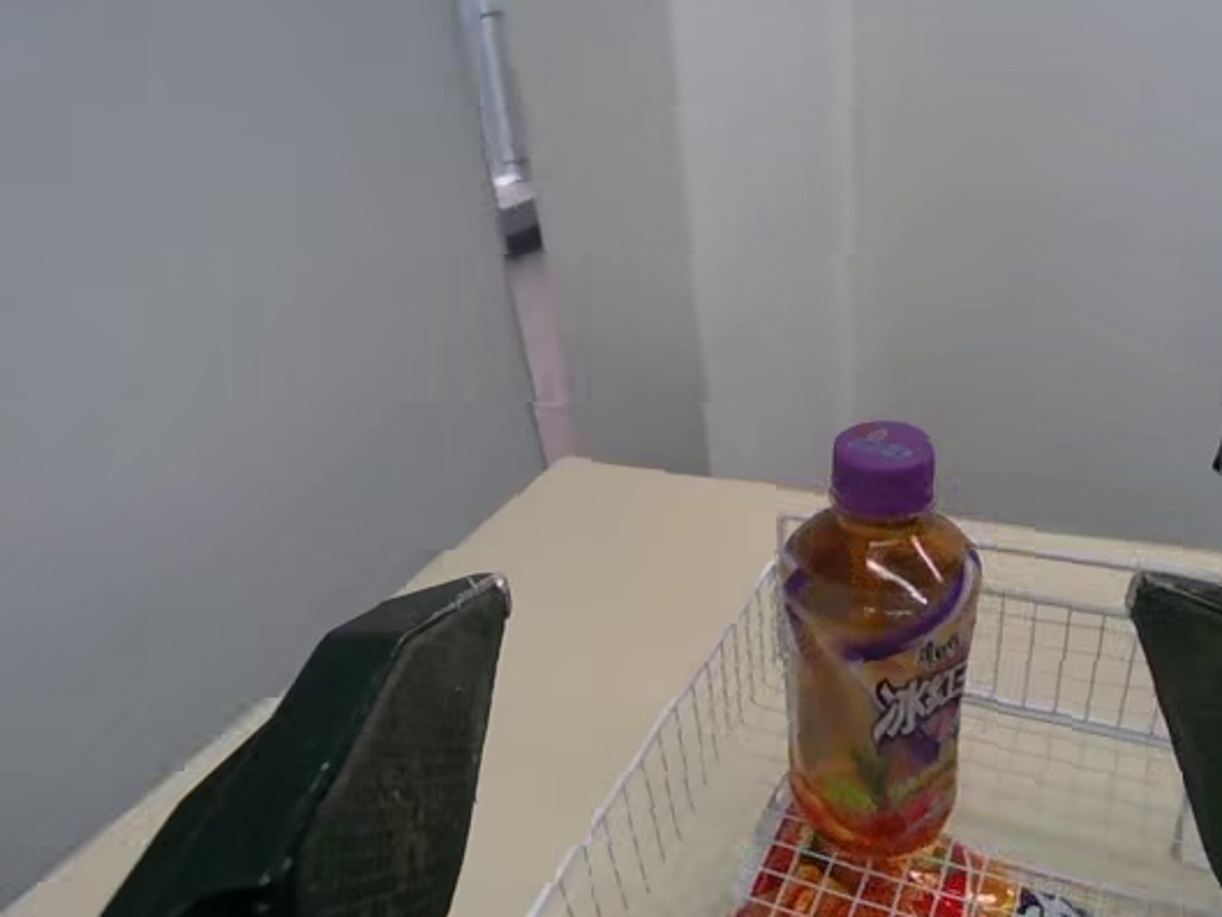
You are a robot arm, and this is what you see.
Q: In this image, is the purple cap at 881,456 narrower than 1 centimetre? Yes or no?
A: no
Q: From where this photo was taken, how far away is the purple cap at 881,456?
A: 234 millimetres
